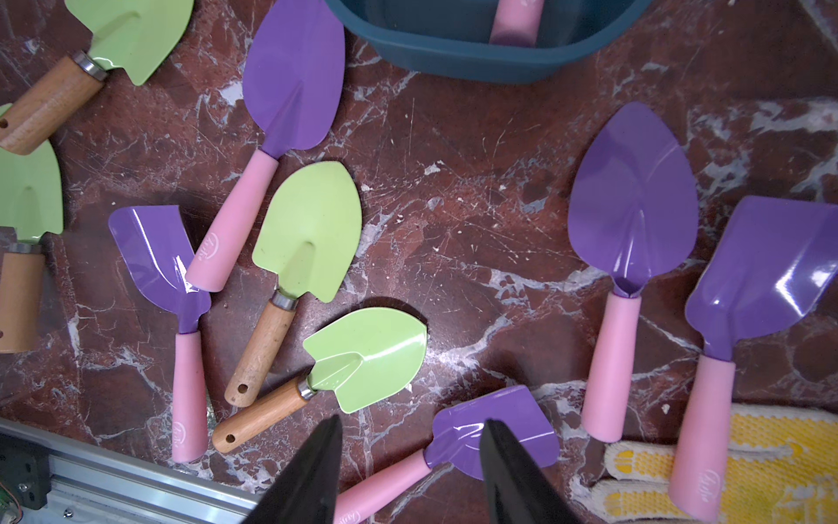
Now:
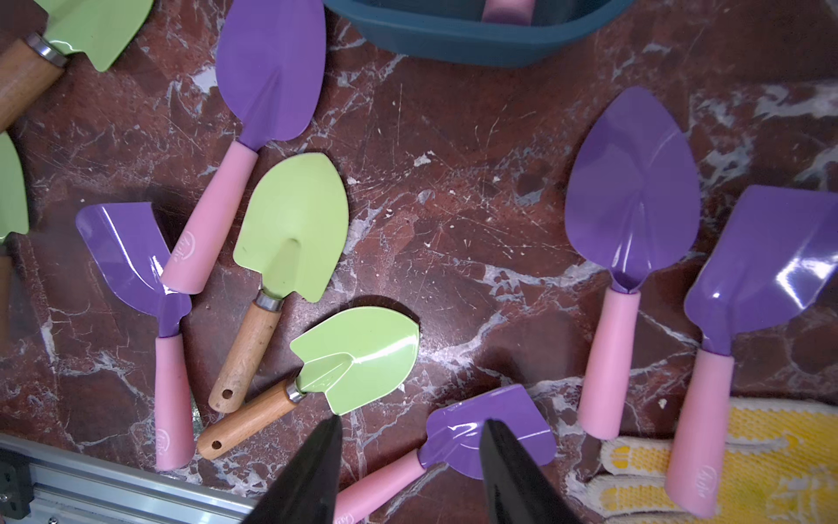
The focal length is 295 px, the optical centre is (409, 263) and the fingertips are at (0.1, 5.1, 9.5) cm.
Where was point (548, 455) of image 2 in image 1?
[551, 457]
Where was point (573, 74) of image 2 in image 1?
[576, 90]
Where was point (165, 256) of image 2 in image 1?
[189, 256]
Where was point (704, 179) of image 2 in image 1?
[702, 190]
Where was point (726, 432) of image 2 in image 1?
[728, 438]
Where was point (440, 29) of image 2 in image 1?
[452, 51]
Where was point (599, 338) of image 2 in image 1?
[602, 342]
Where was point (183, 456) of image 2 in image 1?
[197, 451]
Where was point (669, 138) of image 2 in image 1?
[670, 151]
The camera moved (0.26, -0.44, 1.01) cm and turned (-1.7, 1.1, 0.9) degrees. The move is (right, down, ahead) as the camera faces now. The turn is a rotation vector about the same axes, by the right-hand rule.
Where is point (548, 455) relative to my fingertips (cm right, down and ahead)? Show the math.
In image 1: (551, 457)
Lens distortion: small
With the camera's turn undone = (551, 457) rotated by (1.7, -1.1, -0.9) degrees = (544, 441)
Shift in y = 441 - 455 = -14 px
Pixels from centre = 441 - 263 = 178 px
Depth = (focal length * move down - pixels from centre * move ahead) / shift = (295 * (-0.44) - 178 * 1.01) / (-14) = (-129.8 - 179.78) / (-14) = -309.58 / (-14) = 22.1 cm
Right of the camera ≈ 10.4 cm
Down from the camera ≈ 13.4 cm
From the fingertips = (right, down, depth) - fingertips = (10.4, 13.4, 22.1) - (0.1, 5.1, 9.5) = (10.3, 8.3, 12.6) cm
If I closed now, would that point be between the fingertips? no
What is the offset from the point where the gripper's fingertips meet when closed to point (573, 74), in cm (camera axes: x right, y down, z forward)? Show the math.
In image 1: (576, 90)
Lens distortion: small
With the camera's turn undone = (576, 90) rotated by (1.7, -1.1, -0.9) degrees = (569, 77)
Shift in x = 569 - 573 = -4 px, too small to triangulate
Depth ≈ 18.0 cm
Right of the camera ≈ 10.1 cm
Down from the camera ≈ -10.8 cm
From the fingertips = (right, down, depth) - fingertips = (10.1, -10.8, 18.0) - (0.1, 5.1, 9.5) = (10.0, -15.9, 8.5) cm
If I closed now, would that point be between the fingertips? no
